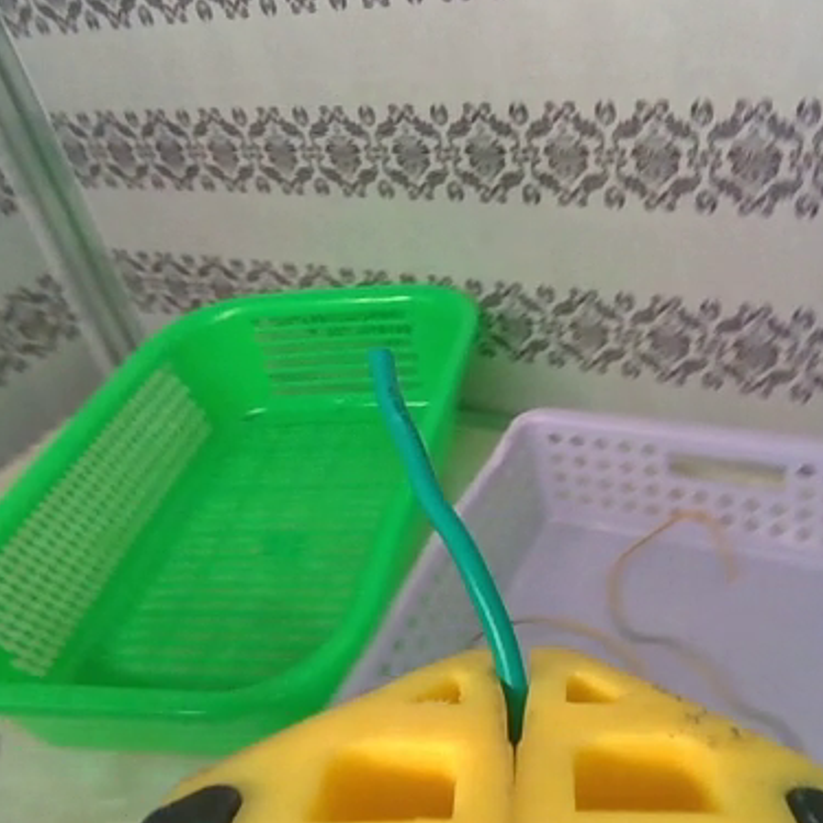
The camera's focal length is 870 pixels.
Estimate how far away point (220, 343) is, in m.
0.691
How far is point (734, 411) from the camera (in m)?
0.606
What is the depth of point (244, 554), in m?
0.585
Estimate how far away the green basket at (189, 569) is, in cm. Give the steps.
Physical span ≈ 37.5 cm
Edge pixels: (44, 735), (439, 288)
Apparent span = sqrt((439 - 44)^2 + (735 - 288)^2) = 597 px
Depth = focal length * physical span / apparent span = 870 * 37.5 / 597 = 54.6 cm
